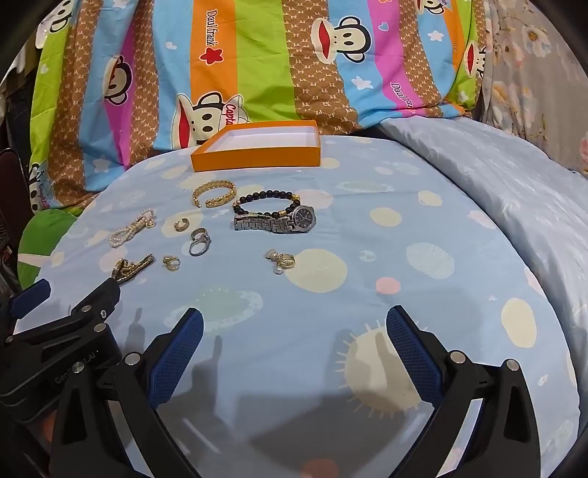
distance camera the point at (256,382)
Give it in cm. 12
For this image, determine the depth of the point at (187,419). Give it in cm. 10
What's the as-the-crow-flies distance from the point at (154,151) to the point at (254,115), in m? 0.29
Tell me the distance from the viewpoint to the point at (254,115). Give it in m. 0.52
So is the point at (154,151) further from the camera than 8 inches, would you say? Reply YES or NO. YES
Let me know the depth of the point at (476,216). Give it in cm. 23
